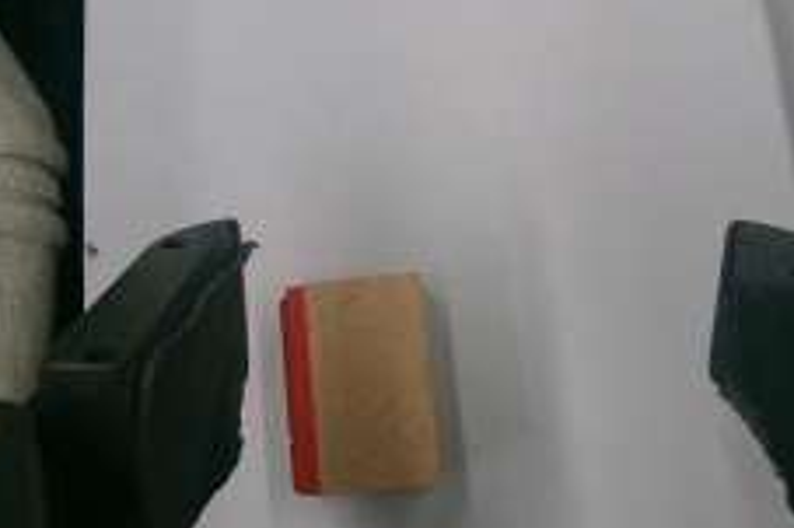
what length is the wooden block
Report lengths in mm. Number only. 34
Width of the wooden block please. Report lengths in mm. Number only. 23
